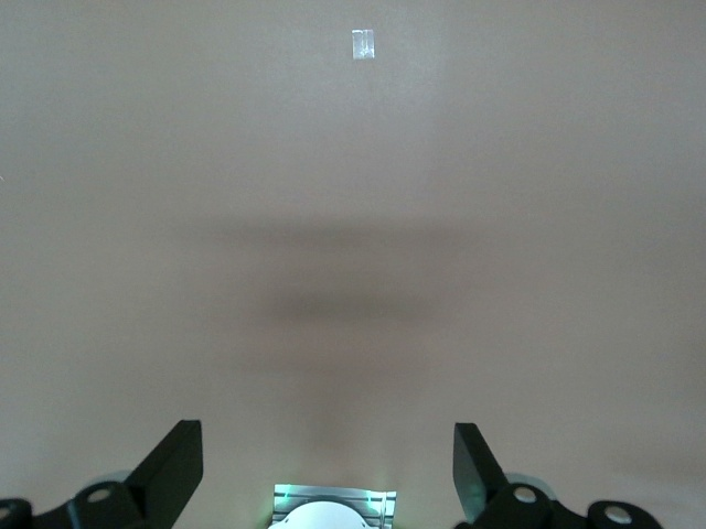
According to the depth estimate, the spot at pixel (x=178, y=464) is 13.0 centimeters from the camera.
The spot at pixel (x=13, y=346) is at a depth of 60.9 centimeters.
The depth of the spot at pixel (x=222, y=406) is 63.7 centimeters.
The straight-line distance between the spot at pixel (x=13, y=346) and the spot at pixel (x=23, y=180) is 24.6 centimeters.
